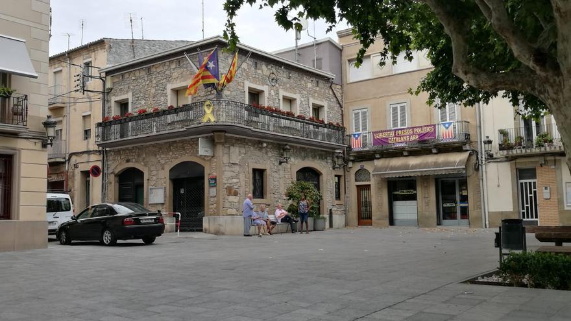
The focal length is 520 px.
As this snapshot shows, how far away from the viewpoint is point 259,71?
24.5 m

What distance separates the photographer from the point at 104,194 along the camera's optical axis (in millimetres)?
26172

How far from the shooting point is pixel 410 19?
11023 millimetres

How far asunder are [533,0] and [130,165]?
2079 centimetres

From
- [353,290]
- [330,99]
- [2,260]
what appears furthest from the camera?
[330,99]

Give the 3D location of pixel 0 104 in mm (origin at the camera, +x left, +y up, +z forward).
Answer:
(7741, 1518, 14234)

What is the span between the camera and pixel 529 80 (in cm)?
703

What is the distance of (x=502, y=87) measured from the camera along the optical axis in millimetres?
7457

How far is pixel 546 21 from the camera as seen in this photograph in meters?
8.19

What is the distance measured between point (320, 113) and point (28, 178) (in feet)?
55.7

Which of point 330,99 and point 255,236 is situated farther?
point 330,99

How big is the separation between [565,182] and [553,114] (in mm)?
18875

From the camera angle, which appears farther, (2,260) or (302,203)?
(302,203)

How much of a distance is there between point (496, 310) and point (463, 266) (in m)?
3.86

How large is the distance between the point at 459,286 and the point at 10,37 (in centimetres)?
1317

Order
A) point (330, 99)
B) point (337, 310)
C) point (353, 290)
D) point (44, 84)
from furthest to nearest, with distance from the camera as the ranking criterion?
point (330, 99) > point (44, 84) > point (353, 290) > point (337, 310)

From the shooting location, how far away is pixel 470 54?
37.2 ft

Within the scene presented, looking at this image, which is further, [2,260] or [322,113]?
[322,113]

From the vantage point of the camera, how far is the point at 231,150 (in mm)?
22109

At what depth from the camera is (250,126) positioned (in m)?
21.9

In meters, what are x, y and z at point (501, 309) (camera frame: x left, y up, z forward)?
(-2.42, -1.67, 5.87)

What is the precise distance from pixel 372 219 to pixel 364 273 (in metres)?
20.3

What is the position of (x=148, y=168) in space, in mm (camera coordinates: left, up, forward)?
(6382, -392, 24328)
